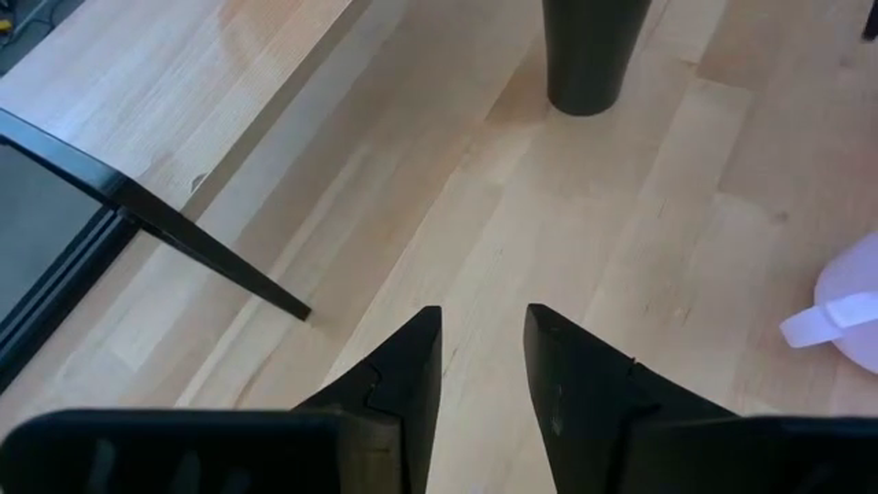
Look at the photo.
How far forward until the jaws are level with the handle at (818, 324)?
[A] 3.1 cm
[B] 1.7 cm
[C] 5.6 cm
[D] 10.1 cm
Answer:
[D]
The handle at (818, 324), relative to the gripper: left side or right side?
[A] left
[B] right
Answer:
[B]
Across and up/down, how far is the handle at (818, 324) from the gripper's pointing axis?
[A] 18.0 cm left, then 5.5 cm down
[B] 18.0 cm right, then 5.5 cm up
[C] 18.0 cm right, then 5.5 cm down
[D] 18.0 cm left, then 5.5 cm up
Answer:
[C]
